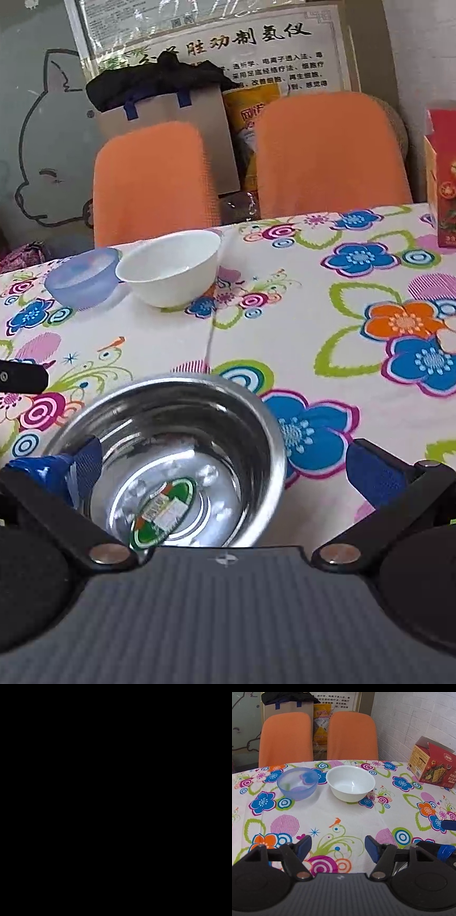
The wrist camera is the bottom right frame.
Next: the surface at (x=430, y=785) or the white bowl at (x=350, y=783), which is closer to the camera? Pretty sure it's the white bowl at (x=350, y=783).
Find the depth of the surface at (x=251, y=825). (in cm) 22.3 centimetres from the camera.
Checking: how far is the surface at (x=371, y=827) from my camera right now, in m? About 0.260 metres.
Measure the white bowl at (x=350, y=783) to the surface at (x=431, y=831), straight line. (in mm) roughly 250 millimetres
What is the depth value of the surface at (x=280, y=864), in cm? Roughly 17.9 centimetres from the viewpoint.
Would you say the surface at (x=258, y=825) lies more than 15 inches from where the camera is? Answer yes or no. No
